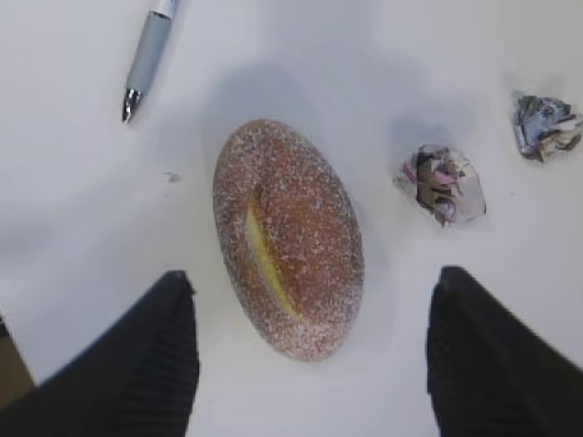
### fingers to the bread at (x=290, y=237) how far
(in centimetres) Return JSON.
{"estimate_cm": 14.0}

